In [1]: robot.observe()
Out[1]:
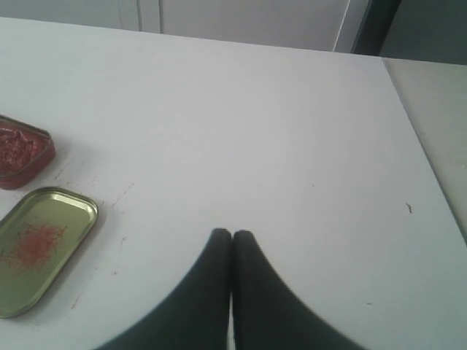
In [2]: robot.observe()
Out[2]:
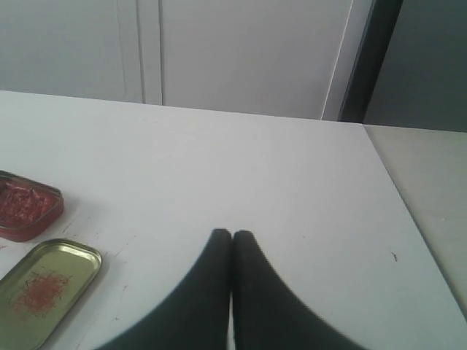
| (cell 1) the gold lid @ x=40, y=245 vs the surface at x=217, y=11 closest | gold lid @ x=40, y=245 |
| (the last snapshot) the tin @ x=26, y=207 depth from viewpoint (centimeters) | 47 |
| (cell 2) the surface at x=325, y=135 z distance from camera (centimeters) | 70 |
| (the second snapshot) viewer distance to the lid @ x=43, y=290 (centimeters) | 39 |
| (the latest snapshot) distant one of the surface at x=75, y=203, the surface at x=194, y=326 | surface at x=75, y=203 |
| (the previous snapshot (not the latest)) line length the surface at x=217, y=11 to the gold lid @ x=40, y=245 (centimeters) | 67 |
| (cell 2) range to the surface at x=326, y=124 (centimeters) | 74 |
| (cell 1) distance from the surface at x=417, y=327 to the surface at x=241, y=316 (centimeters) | 34 |
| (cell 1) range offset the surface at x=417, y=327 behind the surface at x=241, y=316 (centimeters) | 27 |
